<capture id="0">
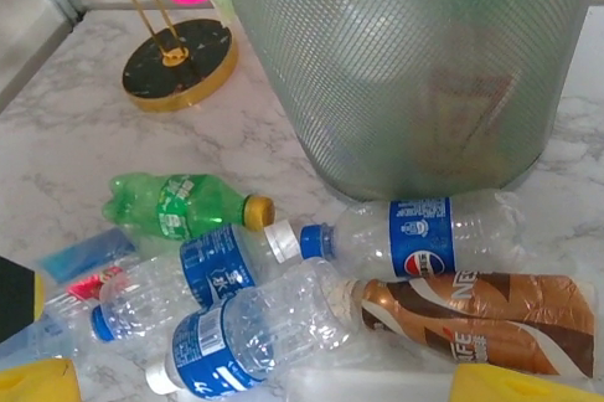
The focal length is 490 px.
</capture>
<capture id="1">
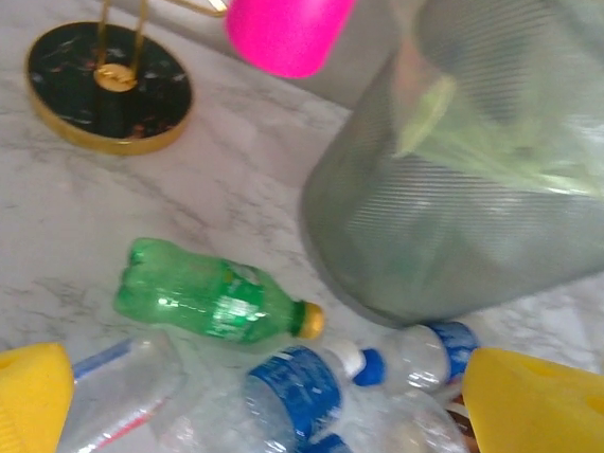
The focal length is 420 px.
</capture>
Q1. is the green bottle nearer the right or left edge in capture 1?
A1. left

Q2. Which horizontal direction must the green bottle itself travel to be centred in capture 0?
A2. right

